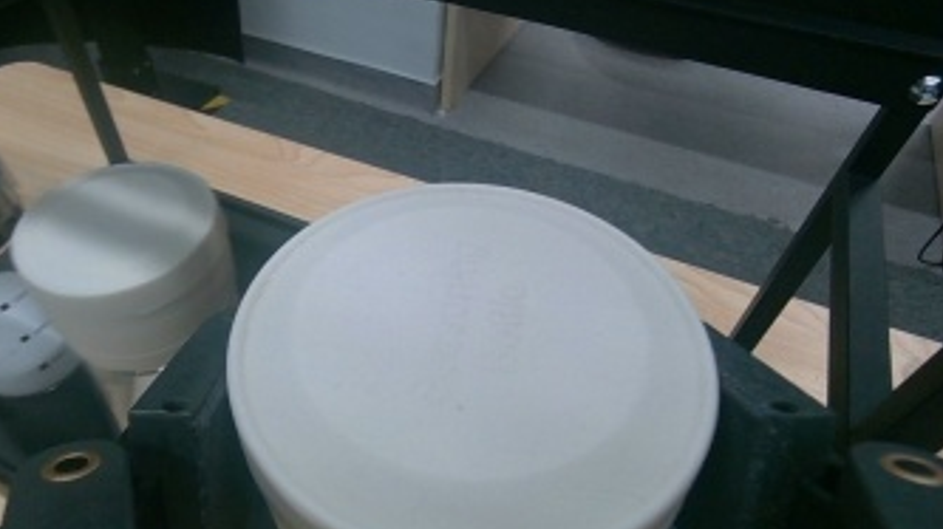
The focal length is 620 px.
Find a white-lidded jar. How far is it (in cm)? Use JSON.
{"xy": [468, 388], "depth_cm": 7.2}
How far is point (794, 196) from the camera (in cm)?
146.8
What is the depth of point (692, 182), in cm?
150.7
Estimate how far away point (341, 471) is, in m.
0.065
